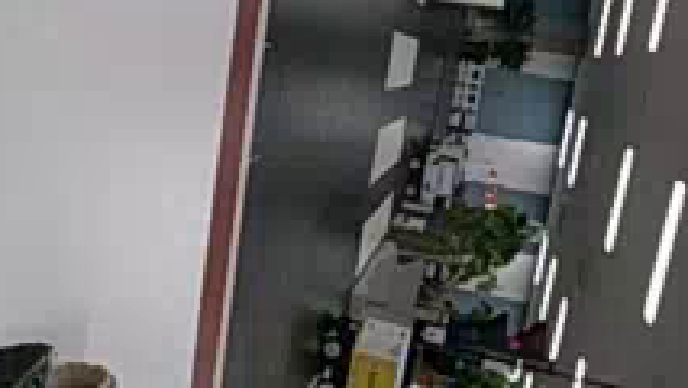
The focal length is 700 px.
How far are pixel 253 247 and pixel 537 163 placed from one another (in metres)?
11.102

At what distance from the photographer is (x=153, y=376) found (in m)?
0.518

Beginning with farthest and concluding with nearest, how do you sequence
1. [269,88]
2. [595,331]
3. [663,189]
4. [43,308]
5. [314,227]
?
1. [595,331]
2. [663,189]
3. [314,227]
4. [269,88]
5. [43,308]

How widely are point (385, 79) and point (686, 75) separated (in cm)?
281.6

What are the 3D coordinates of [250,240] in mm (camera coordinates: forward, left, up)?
(3558, 478, -235)

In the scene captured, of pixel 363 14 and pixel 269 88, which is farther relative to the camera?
pixel 363 14

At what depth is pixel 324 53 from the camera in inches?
166.60

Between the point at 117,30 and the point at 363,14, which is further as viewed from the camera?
the point at 363,14

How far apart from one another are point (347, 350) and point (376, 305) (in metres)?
0.895

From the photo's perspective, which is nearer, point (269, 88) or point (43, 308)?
point (43, 308)

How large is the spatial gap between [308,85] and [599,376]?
5.528 meters

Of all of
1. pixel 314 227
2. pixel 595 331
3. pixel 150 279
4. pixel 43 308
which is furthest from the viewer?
pixel 595 331

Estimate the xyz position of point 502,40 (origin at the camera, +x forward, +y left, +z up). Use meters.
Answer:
(13.650, -3.083, 3.013)

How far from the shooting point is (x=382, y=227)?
26.598ft

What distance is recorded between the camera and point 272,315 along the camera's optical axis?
4208 millimetres

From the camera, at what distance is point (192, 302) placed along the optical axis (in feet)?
1.830

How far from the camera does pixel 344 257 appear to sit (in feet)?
20.003

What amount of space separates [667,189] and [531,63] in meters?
7.573

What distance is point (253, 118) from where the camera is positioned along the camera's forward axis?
3.234m

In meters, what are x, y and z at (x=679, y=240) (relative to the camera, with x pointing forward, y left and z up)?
(5.871, -2.785, -0.386)

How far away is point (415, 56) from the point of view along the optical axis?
8.060m

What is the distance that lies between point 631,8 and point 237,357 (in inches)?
320.91

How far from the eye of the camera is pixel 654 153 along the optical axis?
722.1 cm
